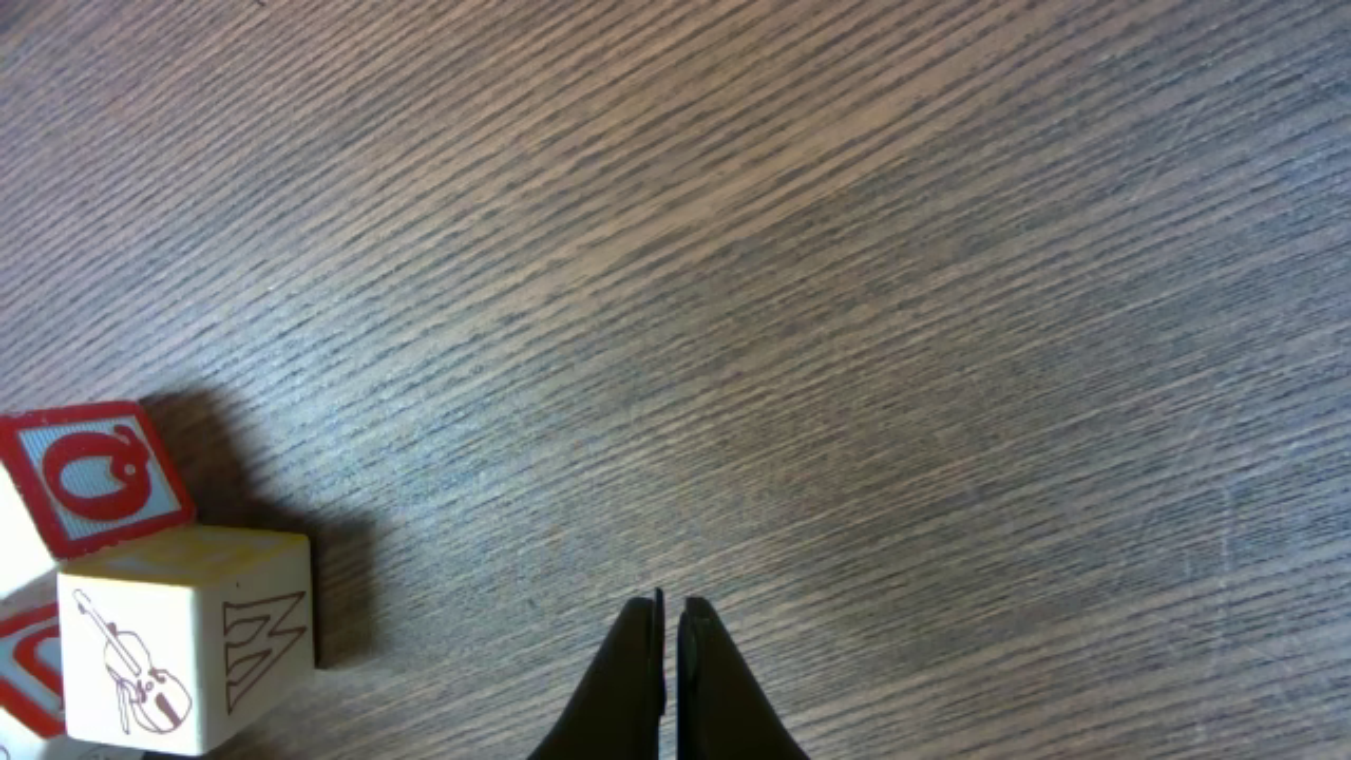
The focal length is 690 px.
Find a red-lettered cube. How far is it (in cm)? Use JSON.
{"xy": [91, 486], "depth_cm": 12.8}
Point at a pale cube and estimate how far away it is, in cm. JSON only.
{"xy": [184, 602], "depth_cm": 11.3}
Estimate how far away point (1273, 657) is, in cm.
11.1
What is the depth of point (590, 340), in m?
0.127
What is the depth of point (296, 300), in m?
0.138
